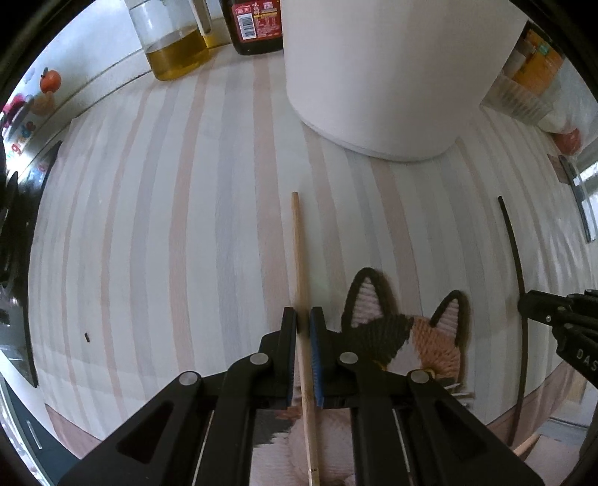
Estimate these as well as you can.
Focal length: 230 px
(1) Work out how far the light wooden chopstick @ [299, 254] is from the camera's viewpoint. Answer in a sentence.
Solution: From the viewpoint of this photo, the light wooden chopstick @ [299, 254] is 5.3 in away.
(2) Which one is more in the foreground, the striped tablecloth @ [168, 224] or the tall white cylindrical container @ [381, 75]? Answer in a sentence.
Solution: Of the two, the striped tablecloth @ [168, 224] and the tall white cylindrical container @ [381, 75], the one nearest the camera is the tall white cylindrical container.
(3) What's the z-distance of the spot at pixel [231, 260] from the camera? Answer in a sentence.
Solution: The spot at pixel [231, 260] is at a depth of 5.3 in.
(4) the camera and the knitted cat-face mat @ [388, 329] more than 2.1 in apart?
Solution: yes
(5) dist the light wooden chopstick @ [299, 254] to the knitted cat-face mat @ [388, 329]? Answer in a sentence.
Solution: Taking depth into account, the light wooden chopstick @ [299, 254] and the knitted cat-face mat @ [388, 329] are 2.8 in apart.
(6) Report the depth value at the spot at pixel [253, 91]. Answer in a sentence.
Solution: The distance from the camera to the spot at pixel [253, 91] is 6.7 in.
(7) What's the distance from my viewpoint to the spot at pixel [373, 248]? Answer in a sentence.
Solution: Looking through the camera, the spot at pixel [373, 248] is about 5.3 in away.
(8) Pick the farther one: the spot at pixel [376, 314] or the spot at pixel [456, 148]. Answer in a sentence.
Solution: Between the spot at pixel [376, 314] and the spot at pixel [456, 148], the one lying at greater depth is the spot at pixel [456, 148].
